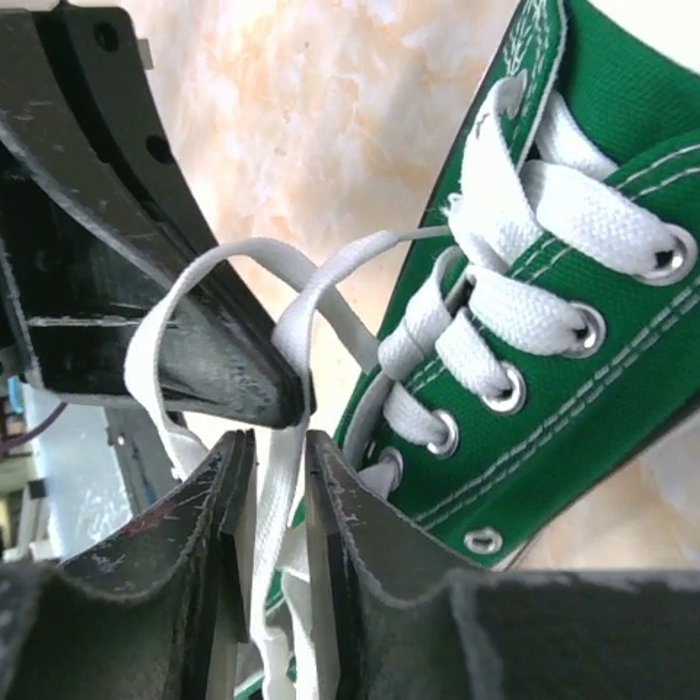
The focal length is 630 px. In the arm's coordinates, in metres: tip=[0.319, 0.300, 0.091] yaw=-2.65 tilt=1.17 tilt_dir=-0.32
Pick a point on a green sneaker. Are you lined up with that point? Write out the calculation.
Green sneaker: pixel (668, 266)
Going straight down, the gripper lands at: (491, 405)
Offset right in the image ≈ 0.073 m
Offset up in the image ≈ 0.041 m
Image right, in the arm's axes = (cos(yaw), sin(yaw)) = (cos(-2.65), sin(-2.65)) = (-0.882, -0.472)
Image up, in the arm's axes = (-sin(yaw), cos(yaw)) = (0.472, -0.882)
Move = offset right · image right + offset up · image up = 0.073 · (-0.882, -0.472) + 0.041 · (0.472, -0.882) = (-0.045, -0.071) m
Target = tip + move = (0.319, 0.300) + (-0.045, -0.071) = (0.274, 0.229) m
Length of the move = √((-0.045)² + (-0.071)²) = 0.084 m
Lined up (within 0.02 m)? 0.084 ≥ 0.02, so no
